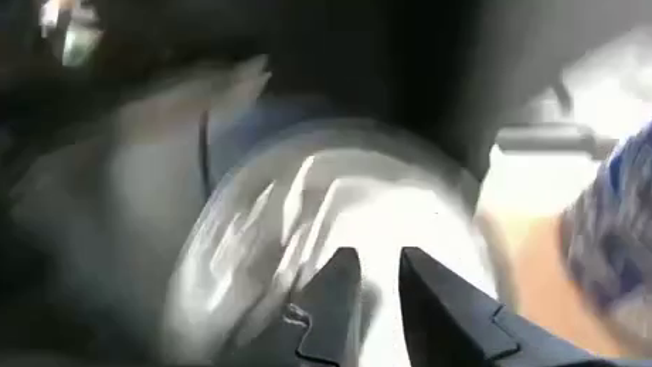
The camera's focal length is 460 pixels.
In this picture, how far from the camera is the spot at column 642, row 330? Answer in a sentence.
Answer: From the viewpoint of this photo, the spot at column 642, row 330 is 16.2 cm away.
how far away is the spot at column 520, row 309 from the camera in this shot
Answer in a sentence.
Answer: Seen from the camera, the spot at column 520, row 309 lies at a depth of 16.3 cm.
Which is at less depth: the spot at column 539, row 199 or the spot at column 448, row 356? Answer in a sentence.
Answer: Looking at the spot at column 539, row 199 and the spot at column 448, row 356, the camera sits closer to the spot at column 448, row 356.
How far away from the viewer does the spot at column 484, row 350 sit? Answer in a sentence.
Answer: The spot at column 484, row 350 is at a depth of 6.0 cm.
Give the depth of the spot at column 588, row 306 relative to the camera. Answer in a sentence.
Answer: The estimated depth of the spot at column 588, row 306 from the camera is 16.8 cm.
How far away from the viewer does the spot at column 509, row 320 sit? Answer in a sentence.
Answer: The spot at column 509, row 320 lies at roughly 6.8 cm from the camera.
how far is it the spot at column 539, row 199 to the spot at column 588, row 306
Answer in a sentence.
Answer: The distance separating the spot at column 539, row 199 and the spot at column 588, row 306 is roughly 5.0 cm.
